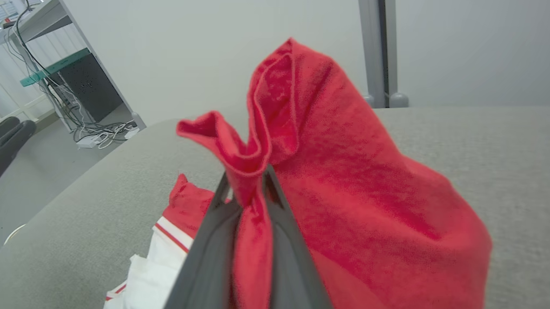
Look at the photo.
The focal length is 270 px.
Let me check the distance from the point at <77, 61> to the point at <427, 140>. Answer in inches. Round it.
89

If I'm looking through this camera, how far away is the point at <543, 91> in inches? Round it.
20

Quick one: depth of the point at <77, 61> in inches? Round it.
70

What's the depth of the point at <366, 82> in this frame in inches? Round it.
25

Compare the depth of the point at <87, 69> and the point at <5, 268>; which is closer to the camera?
point at <5, 268>

